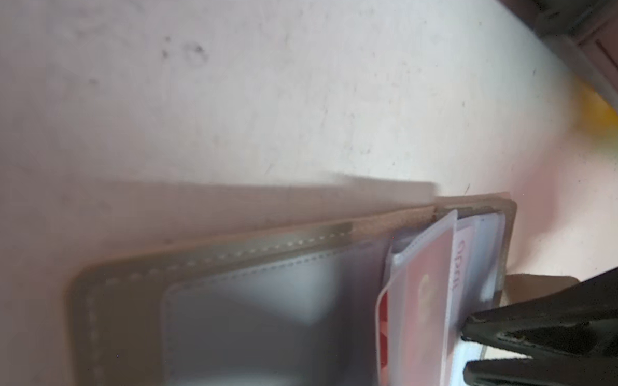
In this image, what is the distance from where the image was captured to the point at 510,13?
0.114 metres

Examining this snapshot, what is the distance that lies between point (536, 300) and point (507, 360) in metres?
0.025

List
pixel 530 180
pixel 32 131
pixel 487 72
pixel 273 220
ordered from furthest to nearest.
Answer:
1. pixel 530 180
2. pixel 487 72
3. pixel 273 220
4. pixel 32 131

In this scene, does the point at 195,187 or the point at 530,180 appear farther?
the point at 530,180

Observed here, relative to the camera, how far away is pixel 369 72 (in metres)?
0.089

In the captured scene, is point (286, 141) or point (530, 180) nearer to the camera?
point (286, 141)

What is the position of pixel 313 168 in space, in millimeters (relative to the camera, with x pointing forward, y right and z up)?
(87, 2, 5)

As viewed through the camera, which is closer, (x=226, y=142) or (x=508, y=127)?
(x=226, y=142)

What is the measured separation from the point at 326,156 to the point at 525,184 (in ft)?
0.374

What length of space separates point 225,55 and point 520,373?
0.131 m

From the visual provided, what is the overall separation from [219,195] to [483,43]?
0.094 m

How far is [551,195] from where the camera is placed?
0.168 meters

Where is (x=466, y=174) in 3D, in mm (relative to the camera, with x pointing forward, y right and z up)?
(121, 58, 7)

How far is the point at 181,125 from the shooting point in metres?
0.073

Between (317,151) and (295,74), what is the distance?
0.055 ft

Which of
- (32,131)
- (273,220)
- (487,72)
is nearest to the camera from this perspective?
(32,131)

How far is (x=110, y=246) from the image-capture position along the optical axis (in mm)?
72

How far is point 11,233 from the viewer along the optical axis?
66mm

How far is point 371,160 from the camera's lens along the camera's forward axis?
0.096 metres

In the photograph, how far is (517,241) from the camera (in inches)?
6.23

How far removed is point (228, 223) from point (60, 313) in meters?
0.032

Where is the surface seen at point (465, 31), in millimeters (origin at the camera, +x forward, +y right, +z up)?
(104, 49, 47)

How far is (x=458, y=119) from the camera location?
0.111 m
